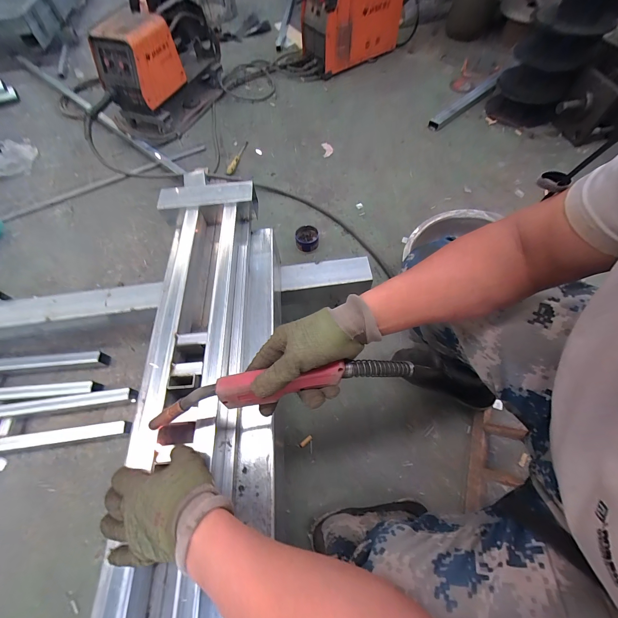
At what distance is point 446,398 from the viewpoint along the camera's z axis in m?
0.737

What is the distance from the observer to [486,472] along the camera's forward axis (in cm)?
63.4

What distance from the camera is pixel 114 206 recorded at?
3.659 ft

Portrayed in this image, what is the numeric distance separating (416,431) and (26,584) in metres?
0.905

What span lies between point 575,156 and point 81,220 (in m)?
1.858

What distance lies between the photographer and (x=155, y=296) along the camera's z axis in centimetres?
73.5

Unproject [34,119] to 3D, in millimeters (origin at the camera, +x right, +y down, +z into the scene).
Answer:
(-1219, -839, 1282)

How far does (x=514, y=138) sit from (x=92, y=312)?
1.631m

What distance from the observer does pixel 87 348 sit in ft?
2.875

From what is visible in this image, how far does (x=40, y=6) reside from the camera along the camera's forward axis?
1.417 meters

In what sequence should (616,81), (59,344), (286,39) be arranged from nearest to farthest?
(59,344) < (616,81) < (286,39)

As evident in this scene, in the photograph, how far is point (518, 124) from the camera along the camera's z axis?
1.204 meters

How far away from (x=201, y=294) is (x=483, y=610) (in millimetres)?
550

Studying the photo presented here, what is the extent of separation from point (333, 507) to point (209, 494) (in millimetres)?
474

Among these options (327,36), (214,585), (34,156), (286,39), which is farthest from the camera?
(286,39)

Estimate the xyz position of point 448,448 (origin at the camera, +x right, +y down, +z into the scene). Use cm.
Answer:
(33.2, 33.2, 68.8)

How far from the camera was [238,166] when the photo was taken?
1.184 meters

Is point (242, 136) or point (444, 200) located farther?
point (242, 136)

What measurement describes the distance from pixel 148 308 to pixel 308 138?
3.385ft

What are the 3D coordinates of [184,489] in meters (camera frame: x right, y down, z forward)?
(-0.125, 0.181, 0.291)

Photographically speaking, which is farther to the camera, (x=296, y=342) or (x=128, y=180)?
(x=128, y=180)

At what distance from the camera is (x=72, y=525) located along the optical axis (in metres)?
0.650

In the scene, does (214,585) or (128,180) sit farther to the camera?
(128,180)
